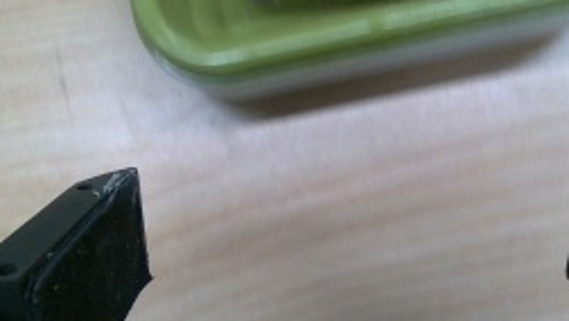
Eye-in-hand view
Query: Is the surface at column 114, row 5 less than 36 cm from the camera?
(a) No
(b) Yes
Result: (b) Yes
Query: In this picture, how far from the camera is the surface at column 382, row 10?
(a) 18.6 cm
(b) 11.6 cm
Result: (b) 11.6 cm
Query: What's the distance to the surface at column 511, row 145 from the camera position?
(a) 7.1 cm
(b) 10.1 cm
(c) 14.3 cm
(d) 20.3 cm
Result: (c) 14.3 cm
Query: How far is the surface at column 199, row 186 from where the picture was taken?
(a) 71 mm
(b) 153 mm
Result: (b) 153 mm
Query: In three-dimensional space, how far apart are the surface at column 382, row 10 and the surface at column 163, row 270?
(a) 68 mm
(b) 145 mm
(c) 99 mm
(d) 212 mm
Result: (c) 99 mm
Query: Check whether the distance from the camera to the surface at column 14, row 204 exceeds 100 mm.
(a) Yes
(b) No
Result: (a) Yes
